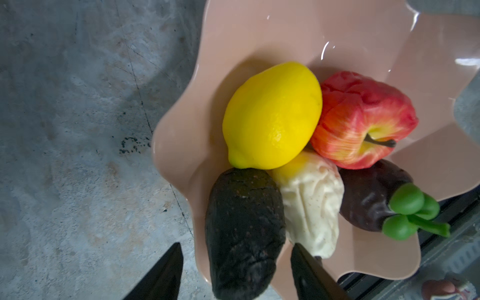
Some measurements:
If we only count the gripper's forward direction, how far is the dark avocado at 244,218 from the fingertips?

Roughly 0.01 m ahead of the tips.

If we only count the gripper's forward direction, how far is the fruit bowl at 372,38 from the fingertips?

Roughly 0.10 m ahead of the tips.

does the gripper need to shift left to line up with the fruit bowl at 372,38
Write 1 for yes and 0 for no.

0

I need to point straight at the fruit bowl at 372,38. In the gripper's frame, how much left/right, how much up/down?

You'd move 0.11 m right and 0.11 m up.

